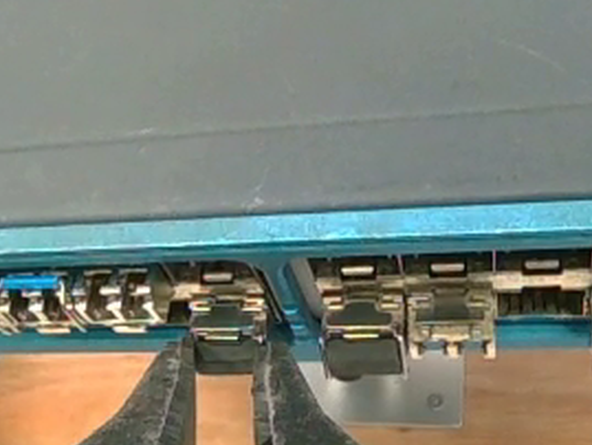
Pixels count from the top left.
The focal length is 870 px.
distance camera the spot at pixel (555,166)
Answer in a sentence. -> The spot at pixel (555,166) appears at a camera distance of 135 mm.
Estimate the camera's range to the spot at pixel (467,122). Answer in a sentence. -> Relative to the camera, the spot at pixel (467,122) sits at a depth of 143 mm.
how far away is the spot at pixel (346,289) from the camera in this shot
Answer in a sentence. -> By my estimate, the spot at pixel (346,289) is 148 mm from the camera.
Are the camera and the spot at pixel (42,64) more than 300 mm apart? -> no
